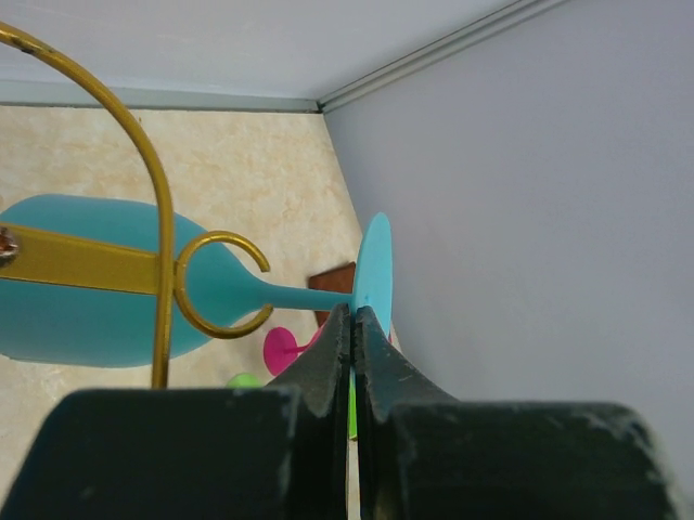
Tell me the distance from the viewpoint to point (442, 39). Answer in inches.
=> Approx. 30 in.
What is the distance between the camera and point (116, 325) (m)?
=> Approx. 0.17 m.
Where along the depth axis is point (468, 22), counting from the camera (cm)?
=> Approx. 74 cm.
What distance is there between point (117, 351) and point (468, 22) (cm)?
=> Approx. 79 cm.
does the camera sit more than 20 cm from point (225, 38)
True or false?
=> True.
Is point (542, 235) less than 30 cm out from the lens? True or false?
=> False.
